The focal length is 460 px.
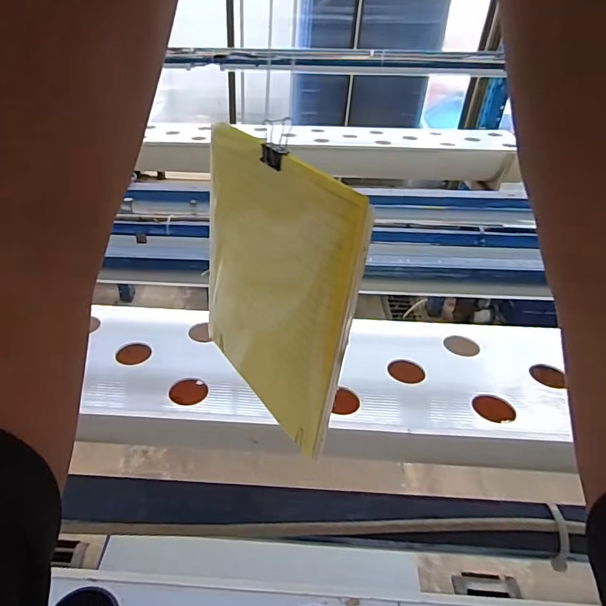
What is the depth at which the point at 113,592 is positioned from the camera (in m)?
0.51

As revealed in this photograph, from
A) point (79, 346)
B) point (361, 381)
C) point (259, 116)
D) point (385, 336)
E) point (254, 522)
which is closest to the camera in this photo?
point (79, 346)

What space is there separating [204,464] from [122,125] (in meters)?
1.88

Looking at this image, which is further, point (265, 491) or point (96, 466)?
point (96, 466)

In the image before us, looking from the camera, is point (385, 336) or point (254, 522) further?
point (385, 336)

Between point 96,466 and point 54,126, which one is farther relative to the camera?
point 96,466

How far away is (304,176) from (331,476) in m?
1.70

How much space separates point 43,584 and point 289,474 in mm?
1774

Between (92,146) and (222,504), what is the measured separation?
0.25 m

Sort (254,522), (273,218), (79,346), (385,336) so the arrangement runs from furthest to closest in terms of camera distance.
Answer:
(385,336) > (273,218) > (254,522) > (79,346)

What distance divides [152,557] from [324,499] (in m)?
0.48

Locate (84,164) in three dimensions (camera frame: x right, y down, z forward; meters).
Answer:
(-0.074, -0.047, 0.148)

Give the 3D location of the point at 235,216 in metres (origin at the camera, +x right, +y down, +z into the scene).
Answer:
(-0.063, -0.081, 0.418)

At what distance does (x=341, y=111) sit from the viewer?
275.9cm

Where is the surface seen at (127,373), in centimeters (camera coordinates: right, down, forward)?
(-32.2, 12.8, 81.1)

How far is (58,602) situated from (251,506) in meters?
0.34

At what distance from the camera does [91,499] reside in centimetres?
30.6

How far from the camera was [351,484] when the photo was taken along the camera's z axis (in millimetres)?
1839

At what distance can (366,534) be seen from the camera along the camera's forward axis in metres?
0.32

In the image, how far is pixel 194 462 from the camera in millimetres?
1854

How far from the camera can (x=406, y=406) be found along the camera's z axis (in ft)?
2.55

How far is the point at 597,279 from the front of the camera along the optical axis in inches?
6.42

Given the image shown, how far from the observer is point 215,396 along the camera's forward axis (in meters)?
0.75
